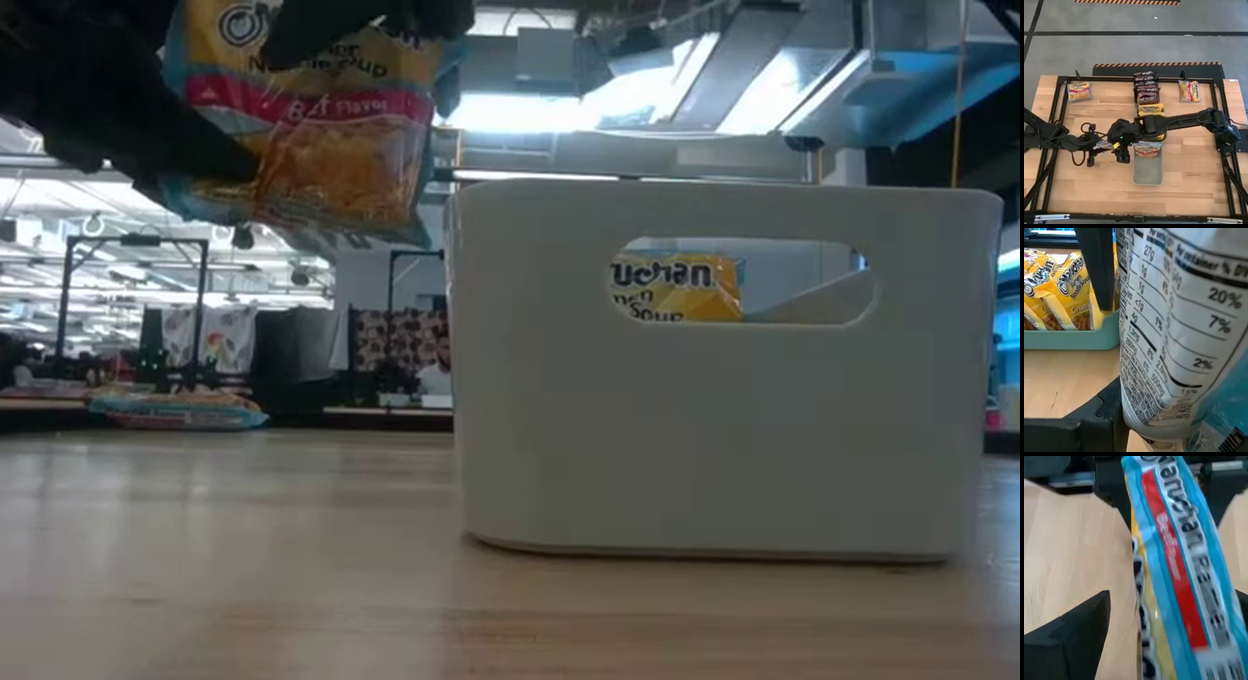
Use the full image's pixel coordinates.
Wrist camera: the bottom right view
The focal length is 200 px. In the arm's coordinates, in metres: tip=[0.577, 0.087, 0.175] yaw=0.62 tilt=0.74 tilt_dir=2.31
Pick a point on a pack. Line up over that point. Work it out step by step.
Pack: at (1179, 574)
Where the gripper would land: (1168, 629)
Gap right in the image ≈ 0.005 m
Gap up in the image ≈ -0.001 m
Image right, in the arm's axes = (cos(yaw), sin(yaw)) = (cos(0.62), sin(0.62)) = (0.814, 0.581)
Image up, in the arm's axes = (-sin(yaw), cos(yaw)) = (-0.581, 0.814)
Move = gap right × image right + gap up × image up = 0.005 × (0.814, 0.581) + (-0.001) × (-0.581, 0.814) = (0.005, 0.002) m
New position = tip + move = (0.577, 0.087) + (0.005, 0.002) = (0.582, 0.089) m
Distance to move = √(0.005² + 0.002²) = 0.005 m
Lined up before the move (within 0.02 m)? 0.005 < 0.02, so yes
